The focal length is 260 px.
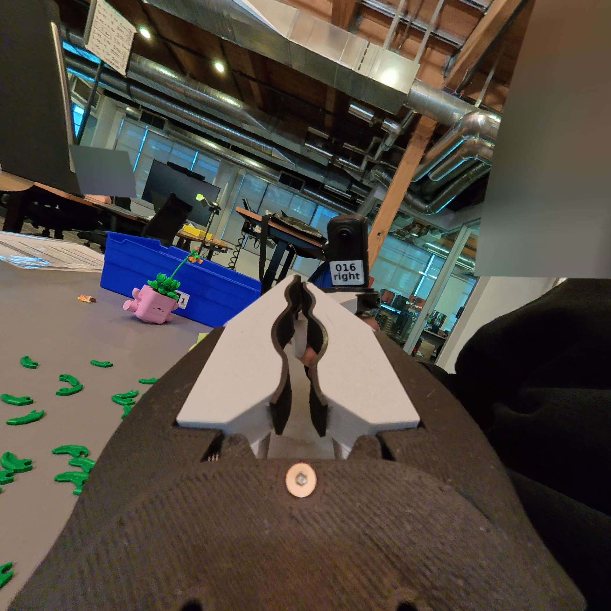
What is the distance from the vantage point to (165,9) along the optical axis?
2.442 meters

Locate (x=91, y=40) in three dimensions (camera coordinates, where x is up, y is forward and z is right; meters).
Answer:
(1.693, 1.640, -1.371)

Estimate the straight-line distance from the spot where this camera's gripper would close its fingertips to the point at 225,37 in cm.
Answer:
354.9

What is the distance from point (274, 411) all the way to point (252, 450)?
1.2 centimetres

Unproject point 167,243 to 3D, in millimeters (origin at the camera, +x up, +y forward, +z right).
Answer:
(576, 2398, -1290)

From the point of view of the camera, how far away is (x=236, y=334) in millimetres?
93

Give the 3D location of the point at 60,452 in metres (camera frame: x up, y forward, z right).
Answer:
(-0.097, 0.168, -0.160)

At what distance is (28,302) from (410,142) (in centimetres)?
342.9

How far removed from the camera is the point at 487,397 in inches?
10.56

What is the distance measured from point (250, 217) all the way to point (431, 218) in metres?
3.674

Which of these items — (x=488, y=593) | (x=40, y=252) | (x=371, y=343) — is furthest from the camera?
(x=40, y=252)

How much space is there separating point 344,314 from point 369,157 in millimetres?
4538

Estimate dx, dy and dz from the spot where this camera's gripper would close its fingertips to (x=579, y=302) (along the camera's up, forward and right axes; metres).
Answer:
(-0.012, 0.059, 0.226)

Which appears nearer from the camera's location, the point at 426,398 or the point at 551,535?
the point at 426,398

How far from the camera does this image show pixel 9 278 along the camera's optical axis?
36.4 cm

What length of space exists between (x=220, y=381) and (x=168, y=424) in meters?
0.016

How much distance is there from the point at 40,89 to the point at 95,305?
0.319 metres

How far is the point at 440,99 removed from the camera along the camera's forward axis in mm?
2296

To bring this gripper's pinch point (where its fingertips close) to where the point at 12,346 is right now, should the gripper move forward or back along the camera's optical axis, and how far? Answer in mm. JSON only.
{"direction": "forward", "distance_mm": 90}

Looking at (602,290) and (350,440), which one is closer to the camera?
(350,440)

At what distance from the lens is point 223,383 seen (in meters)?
0.074

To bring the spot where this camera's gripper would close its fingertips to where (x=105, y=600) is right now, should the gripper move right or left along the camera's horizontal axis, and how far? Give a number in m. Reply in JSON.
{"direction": "left", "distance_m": 0.029}

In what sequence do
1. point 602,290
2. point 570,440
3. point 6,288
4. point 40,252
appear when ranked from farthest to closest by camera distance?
1. point 40,252
2. point 6,288
3. point 602,290
4. point 570,440

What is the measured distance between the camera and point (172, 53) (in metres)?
4.246

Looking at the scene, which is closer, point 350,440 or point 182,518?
point 182,518

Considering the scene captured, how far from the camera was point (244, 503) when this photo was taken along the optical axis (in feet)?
0.154

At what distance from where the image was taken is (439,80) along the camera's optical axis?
8.864ft
